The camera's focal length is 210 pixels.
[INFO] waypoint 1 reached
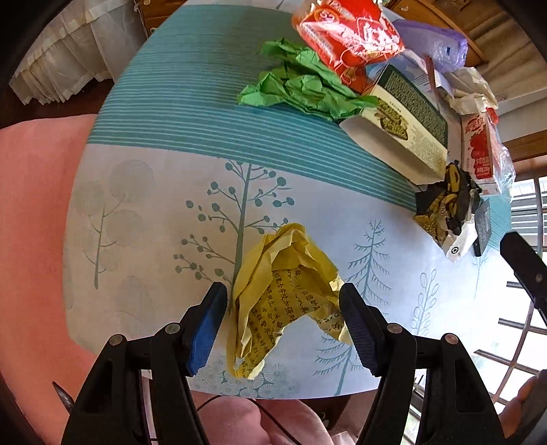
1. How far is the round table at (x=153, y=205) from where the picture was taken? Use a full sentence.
The camera's distance to the round table at (x=153, y=205) comes out to 11.0 centimeters.
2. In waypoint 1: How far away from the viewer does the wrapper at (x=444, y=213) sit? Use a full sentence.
Relative to the camera, the wrapper at (x=444, y=213) sits at a depth of 12.6 centimeters.
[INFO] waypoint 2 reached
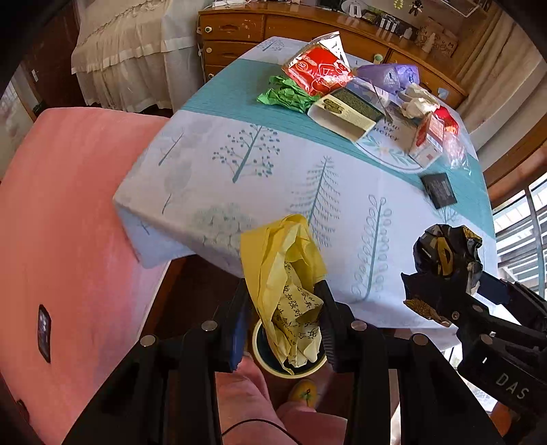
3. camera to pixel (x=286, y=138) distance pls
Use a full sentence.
The scene depth at pixel (x=286, y=138) is 25.8 centimeters.
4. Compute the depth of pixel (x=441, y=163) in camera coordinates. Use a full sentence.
Along the camera's viewing axis, pixel (x=441, y=163) is 29.2 centimeters out.
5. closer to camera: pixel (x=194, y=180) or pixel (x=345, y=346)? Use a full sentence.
Of pixel (x=194, y=180) and pixel (x=345, y=346), the lower depth value goes to pixel (x=345, y=346).
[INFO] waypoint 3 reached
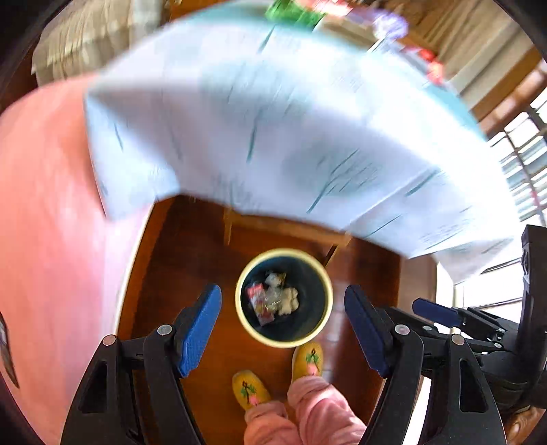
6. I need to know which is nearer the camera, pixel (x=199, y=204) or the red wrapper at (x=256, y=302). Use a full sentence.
Of pixel (x=199, y=204) and the red wrapper at (x=256, y=302), the camera is closer to the red wrapper at (x=256, y=302).
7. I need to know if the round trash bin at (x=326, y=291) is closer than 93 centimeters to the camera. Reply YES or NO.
YES
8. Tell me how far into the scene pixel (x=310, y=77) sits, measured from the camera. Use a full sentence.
Pixel (x=310, y=77) is at a depth of 15.4 centimeters.
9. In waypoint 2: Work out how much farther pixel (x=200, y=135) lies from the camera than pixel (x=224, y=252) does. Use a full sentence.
Relative to the camera, pixel (x=200, y=135) is deeper than pixel (x=224, y=252) by 4.7 centimeters.
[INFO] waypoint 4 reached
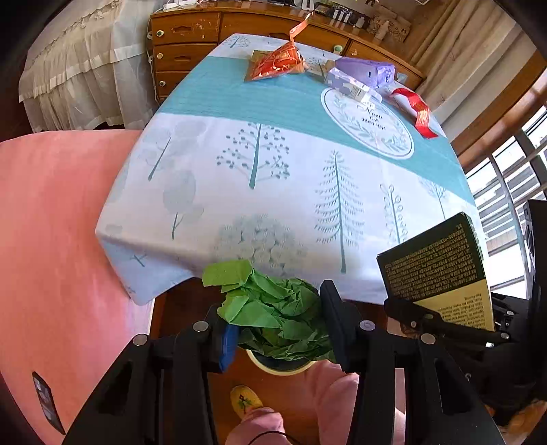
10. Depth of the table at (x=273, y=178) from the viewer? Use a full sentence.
The range from the camera to the table at (x=273, y=178) is 21.5 centimeters.
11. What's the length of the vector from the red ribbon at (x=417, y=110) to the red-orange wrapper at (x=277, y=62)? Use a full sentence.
In the real scene, the red ribbon at (x=417, y=110) and the red-orange wrapper at (x=277, y=62) are separated by 33.0 centimeters, point to point.
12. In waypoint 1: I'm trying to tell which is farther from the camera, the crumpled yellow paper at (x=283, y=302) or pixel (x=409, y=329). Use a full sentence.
Of the crumpled yellow paper at (x=283, y=302) and pixel (x=409, y=329), the more distant from the viewpoint is pixel (x=409, y=329).
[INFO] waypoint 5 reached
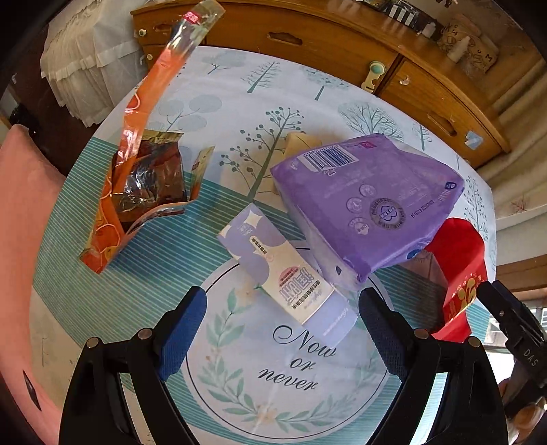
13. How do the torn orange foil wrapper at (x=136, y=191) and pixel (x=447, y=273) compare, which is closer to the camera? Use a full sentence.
Weighing the torn orange foil wrapper at (x=136, y=191) against pixel (x=447, y=273) for camera distance, the nearer is the torn orange foil wrapper at (x=136, y=191).
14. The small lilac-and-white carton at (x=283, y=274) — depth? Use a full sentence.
Looking through the camera, the small lilac-and-white carton at (x=283, y=274) is about 13.4 centimeters away.
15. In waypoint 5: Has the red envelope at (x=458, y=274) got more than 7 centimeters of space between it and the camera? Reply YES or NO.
YES
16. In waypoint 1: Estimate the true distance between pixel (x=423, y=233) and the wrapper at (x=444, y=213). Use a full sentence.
As the crow flies, pixel (x=423, y=233) to the wrapper at (x=444, y=213) is 2.8 centimeters.
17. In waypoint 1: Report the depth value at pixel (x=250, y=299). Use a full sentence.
The camera sees pixel (x=250, y=299) at a depth of 10.1 centimeters.
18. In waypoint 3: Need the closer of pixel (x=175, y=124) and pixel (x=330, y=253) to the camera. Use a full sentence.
From the camera's viewpoint, the closer of pixel (x=175, y=124) and pixel (x=330, y=253) is pixel (x=175, y=124).
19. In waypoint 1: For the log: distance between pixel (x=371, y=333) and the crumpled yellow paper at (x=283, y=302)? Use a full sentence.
The estimated distance from the crumpled yellow paper at (x=283, y=302) to pixel (x=371, y=333) is 4.7 centimeters.
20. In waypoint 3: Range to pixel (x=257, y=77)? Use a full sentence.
Pixel (x=257, y=77) is at a depth of 13.8 centimeters.
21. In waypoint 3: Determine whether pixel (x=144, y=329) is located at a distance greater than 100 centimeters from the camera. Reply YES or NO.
NO
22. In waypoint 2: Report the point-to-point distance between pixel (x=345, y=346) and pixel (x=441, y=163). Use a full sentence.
The straight-line distance between pixel (x=345, y=346) and pixel (x=441, y=163) is 39.4 centimeters.
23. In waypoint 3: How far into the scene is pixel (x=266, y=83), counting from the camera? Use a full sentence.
The picture puts pixel (x=266, y=83) at a depth of 13.6 centimeters.
